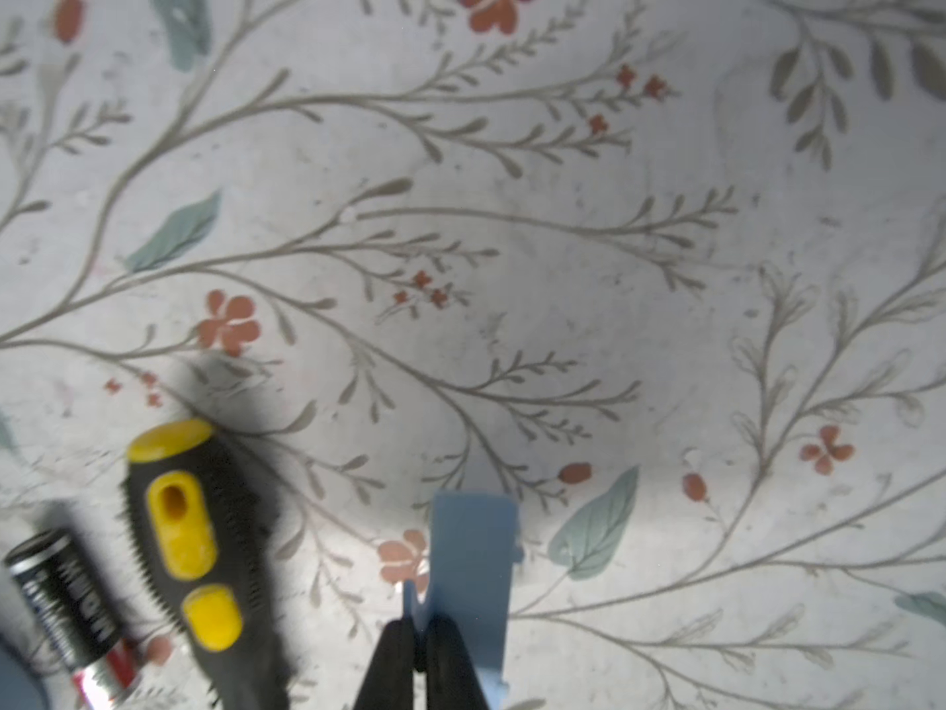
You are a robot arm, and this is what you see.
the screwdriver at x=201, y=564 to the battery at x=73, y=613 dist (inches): 2
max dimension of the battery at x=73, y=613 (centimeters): 5
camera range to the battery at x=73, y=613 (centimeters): 12
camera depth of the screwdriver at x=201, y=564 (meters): 0.10
